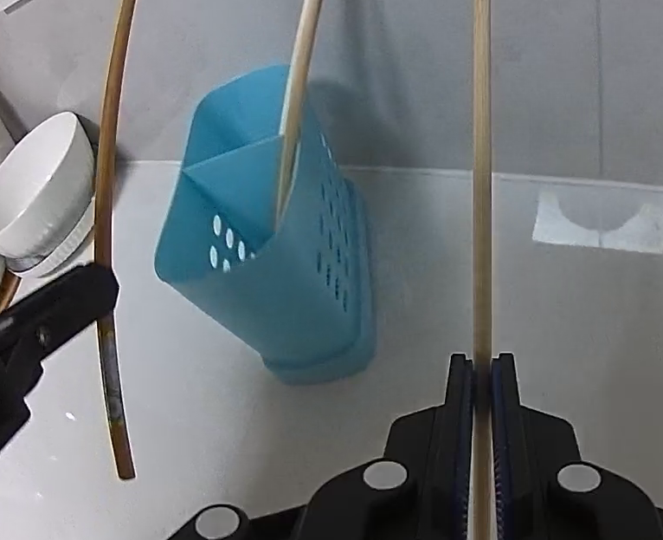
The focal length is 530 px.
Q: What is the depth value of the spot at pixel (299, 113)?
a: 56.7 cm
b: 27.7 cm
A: b: 27.7 cm
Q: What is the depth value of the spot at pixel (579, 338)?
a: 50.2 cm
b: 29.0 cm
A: b: 29.0 cm
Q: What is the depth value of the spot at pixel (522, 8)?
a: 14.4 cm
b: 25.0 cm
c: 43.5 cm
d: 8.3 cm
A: b: 25.0 cm
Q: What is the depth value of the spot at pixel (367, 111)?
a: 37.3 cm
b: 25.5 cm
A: a: 37.3 cm
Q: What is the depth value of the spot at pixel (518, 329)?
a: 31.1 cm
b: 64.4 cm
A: a: 31.1 cm
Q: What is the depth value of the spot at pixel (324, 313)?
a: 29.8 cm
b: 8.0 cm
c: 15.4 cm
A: a: 29.8 cm
